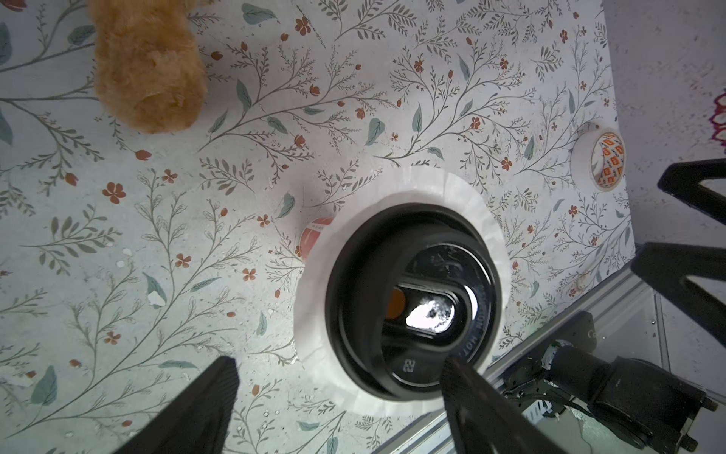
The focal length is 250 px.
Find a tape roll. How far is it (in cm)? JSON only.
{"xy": [600, 160], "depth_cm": 39.4}
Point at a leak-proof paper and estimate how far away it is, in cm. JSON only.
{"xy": [314, 314], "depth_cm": 11.4}
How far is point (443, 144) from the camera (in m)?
0.321
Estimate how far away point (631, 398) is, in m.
0.316
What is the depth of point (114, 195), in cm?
22.8
